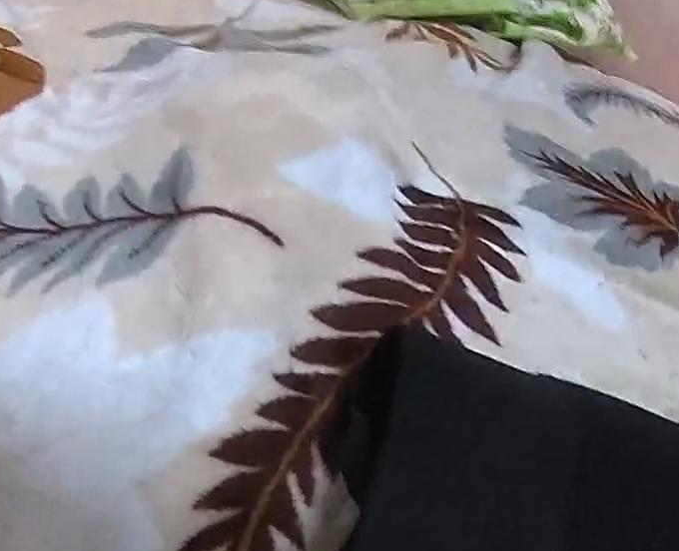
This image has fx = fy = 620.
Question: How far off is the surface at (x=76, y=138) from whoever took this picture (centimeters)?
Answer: ~24.0 cm

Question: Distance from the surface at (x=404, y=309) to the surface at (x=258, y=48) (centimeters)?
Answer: ~20.1 cm

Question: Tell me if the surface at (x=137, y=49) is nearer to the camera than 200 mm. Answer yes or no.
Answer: No

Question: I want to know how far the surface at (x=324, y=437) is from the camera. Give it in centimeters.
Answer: ~16.3 cm

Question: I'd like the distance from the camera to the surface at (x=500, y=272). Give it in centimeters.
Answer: ~24.3 cm

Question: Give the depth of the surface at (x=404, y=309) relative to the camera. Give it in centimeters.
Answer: ~20.7 cm

